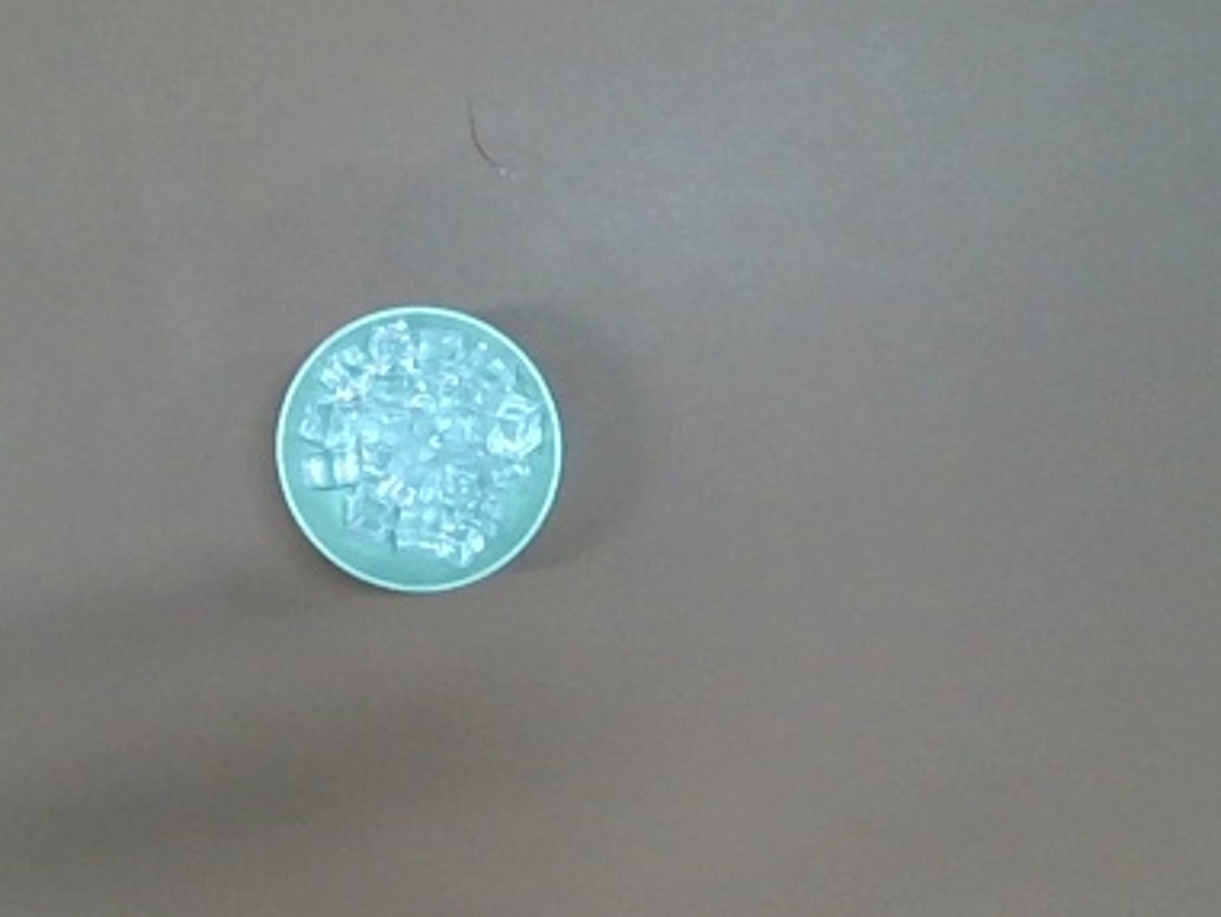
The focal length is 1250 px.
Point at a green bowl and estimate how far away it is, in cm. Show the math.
Location: (370, 556)
Edges: (318, 348), (519, 550)
Size in the image = sqrt((519 - 318)^2 + (550 - 348)^2) = 285 px
Real size: about 13.5 cm
Distance = focal length * real size / size in the image = 1250 * 13.5 / 285 = 59.2 cm
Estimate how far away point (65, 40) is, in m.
0.602
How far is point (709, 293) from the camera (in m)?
0.623
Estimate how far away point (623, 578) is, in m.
0.648
